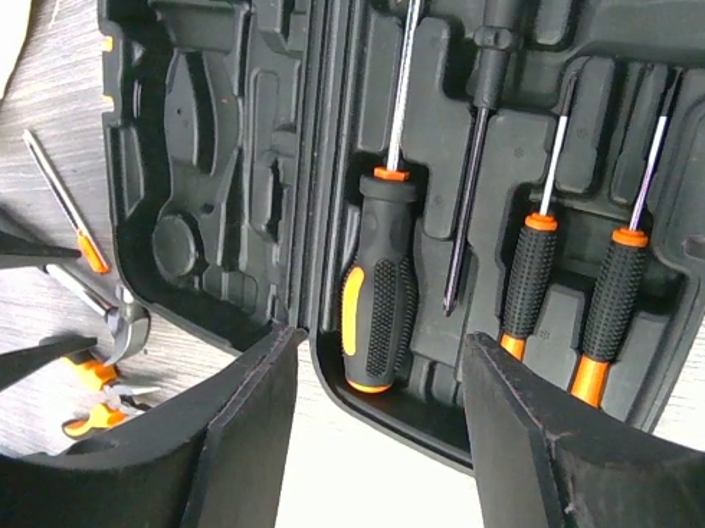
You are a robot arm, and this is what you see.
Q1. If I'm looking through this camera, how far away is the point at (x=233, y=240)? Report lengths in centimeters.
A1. 30.2 cm

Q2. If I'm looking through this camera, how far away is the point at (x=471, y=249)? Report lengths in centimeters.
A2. 21.1 cm

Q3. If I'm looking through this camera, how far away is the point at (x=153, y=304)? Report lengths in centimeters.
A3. 32.7 cm

